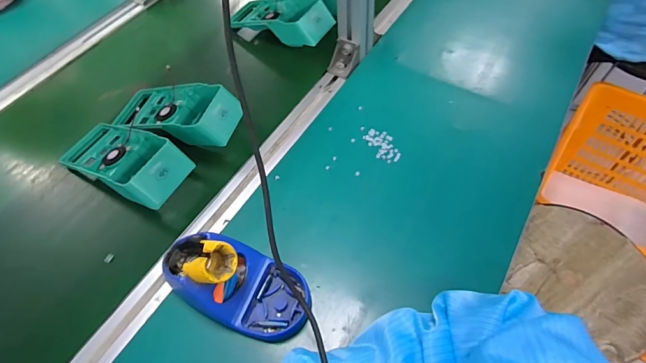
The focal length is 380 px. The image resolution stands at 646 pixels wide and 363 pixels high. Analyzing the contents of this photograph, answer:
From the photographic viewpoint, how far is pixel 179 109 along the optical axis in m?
0.552

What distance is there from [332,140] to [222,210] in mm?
173

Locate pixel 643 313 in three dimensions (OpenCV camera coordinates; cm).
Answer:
(52.4, 21.6, 61.8)

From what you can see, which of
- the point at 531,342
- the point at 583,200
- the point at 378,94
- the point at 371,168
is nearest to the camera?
the point at 531,342

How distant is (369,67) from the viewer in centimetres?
59.5

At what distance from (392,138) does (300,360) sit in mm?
312

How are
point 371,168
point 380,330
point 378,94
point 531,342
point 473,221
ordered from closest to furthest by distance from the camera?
1. point 531,342
2. point 380,330
3. point 473,221
4. point 371,168
5. point 378,94

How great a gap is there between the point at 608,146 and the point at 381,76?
3.209 feet

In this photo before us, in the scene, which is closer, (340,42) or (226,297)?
(226,297)

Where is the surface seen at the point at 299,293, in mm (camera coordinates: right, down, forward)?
(-24, 117, 395)

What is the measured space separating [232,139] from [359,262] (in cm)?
24.1

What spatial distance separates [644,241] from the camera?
1.132 m

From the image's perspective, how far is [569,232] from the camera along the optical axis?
712 millimetres

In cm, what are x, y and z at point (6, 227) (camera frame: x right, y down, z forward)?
(-39.1, 5.7, 46.7)

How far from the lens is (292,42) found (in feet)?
2.067

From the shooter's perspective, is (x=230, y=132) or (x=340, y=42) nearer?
(x=230, y=132)

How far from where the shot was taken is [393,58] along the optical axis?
60.8 cm

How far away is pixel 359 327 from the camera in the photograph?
15.01 inches

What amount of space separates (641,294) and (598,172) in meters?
0.728

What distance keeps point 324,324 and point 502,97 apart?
41.2 centimetres

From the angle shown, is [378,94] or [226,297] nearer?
[226,297]

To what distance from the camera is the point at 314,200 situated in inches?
18.46

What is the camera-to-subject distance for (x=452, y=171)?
474mm
